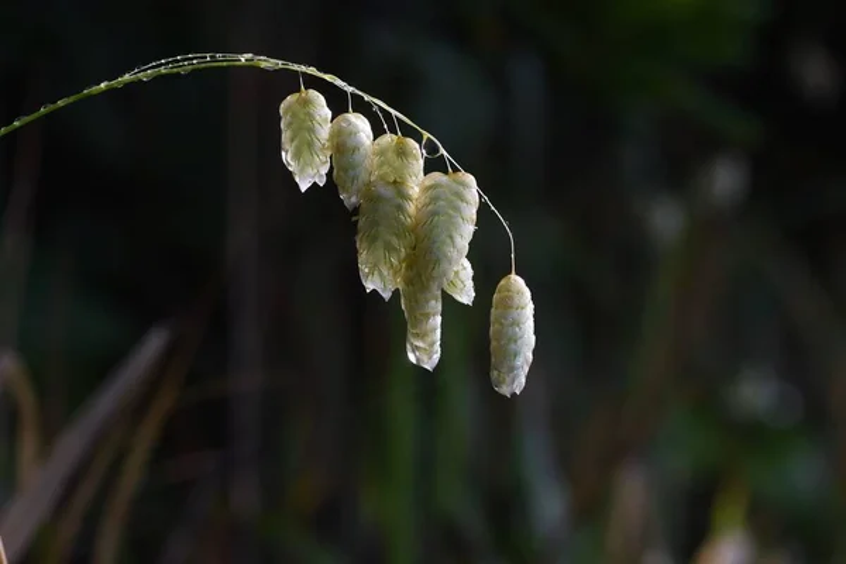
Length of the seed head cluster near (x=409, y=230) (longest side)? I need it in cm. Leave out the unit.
4.8
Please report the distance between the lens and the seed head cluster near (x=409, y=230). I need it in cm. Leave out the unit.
24.3
